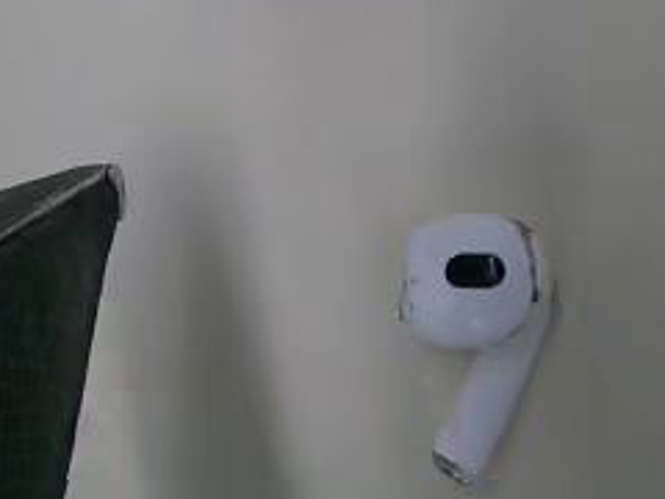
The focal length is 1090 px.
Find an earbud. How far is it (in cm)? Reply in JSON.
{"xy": [475, 267], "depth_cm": 12.6}
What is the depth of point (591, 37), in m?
0.126
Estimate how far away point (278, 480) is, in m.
0.131
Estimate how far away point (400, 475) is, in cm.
12.9
